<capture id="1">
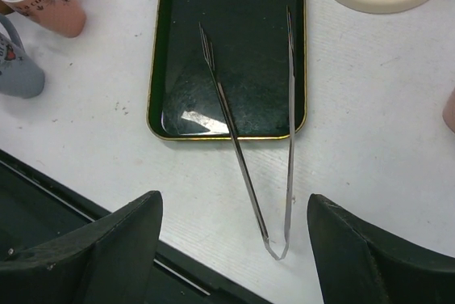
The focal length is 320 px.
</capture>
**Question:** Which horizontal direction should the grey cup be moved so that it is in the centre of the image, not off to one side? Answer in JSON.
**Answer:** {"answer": "right"}

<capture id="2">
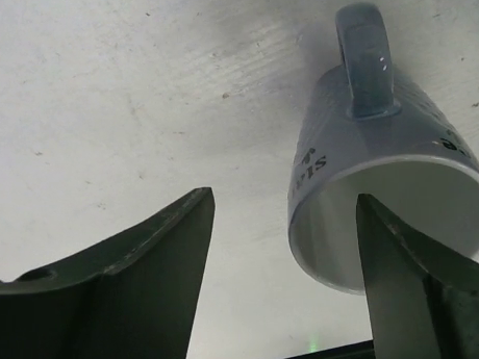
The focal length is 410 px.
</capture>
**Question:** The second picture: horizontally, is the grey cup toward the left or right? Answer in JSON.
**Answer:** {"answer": "right"}

